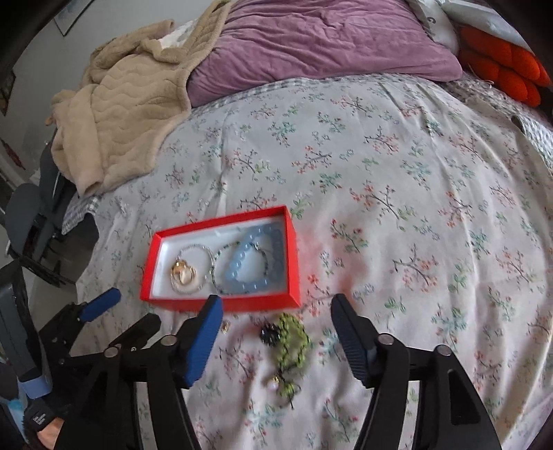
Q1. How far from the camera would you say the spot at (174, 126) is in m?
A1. 0.444 meters

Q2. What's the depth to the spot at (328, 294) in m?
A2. 0.216 meters

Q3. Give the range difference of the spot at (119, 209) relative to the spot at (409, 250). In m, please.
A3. 0.255 meters

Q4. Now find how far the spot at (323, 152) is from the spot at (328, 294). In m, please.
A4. 0.208 meters

